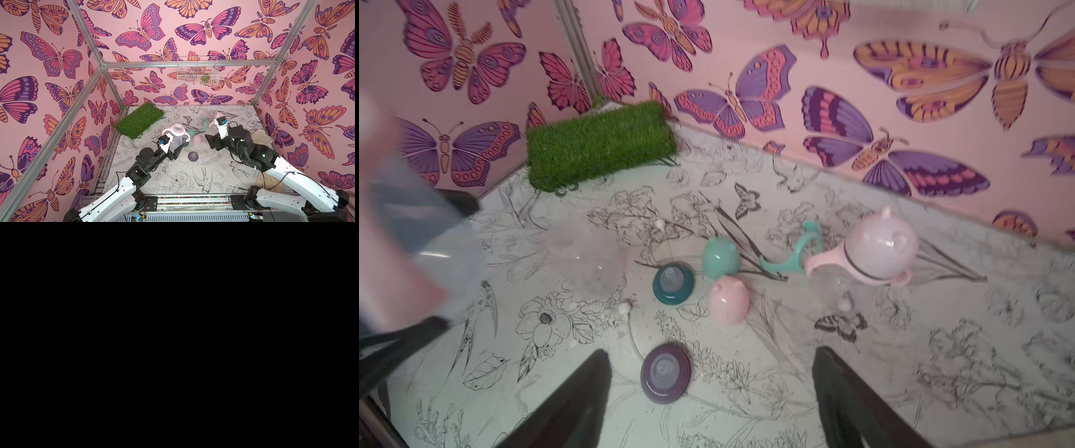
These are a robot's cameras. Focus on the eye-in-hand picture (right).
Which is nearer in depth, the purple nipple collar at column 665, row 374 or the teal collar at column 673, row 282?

The purple nipple collar.

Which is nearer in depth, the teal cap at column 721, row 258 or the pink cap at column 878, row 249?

The pink cap.

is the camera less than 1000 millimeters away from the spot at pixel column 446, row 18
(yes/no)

Yes.

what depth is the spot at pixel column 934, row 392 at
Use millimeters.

339 millimeters.

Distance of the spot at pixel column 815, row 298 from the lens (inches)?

16.4 inches.

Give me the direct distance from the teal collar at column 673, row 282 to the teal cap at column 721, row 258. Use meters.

0.086 meters.

